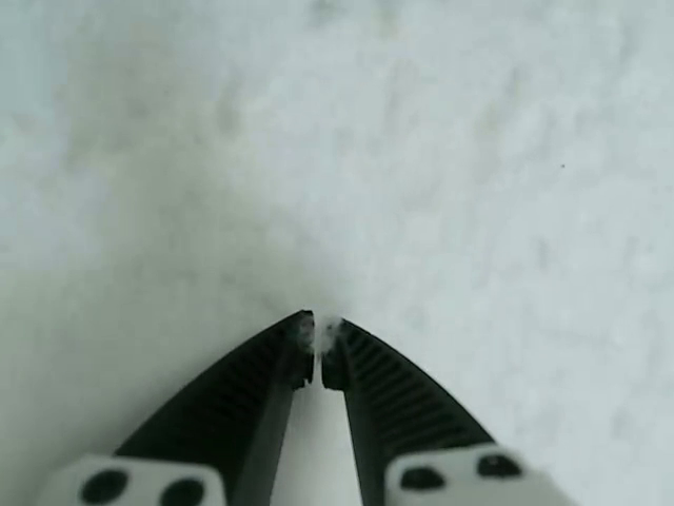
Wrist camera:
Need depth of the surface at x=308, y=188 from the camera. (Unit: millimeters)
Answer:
136 mm
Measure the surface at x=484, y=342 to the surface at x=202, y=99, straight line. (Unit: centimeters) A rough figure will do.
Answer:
11 cm
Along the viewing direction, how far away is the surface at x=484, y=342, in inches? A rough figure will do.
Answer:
5 in
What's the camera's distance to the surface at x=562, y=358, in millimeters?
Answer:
131 mm
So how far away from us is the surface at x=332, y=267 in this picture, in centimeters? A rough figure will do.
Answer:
13 cm
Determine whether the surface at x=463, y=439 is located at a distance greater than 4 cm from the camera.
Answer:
yes
